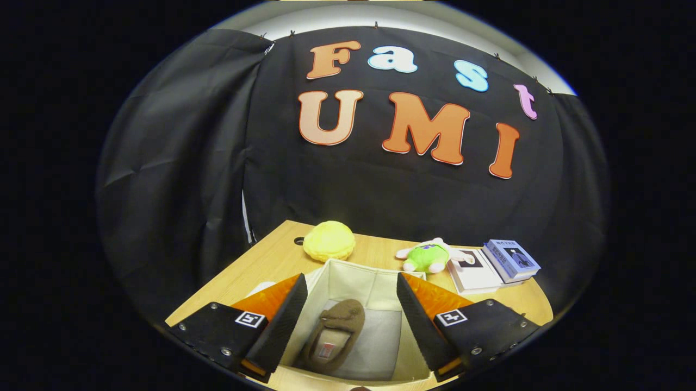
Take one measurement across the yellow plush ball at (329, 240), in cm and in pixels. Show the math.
True size ≈ 15.9 cm
Endpoints: (303, 243), (354, 238)
Size in the image = √((354 − 303)² + (243 − 238)²) = 51 px
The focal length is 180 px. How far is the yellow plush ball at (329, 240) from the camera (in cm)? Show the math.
Distance from the camera = focal length × true size / size in the image = 180 × 15.9 / 51 = 56.1 cm
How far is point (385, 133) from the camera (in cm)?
68.8
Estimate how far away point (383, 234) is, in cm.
83.6
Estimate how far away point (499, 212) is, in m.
0.671
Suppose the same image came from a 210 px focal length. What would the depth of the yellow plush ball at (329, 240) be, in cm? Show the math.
Distance from the camera = focal length × true size / size in the image = 210 × 15.9 / 51 = 65.5 cm
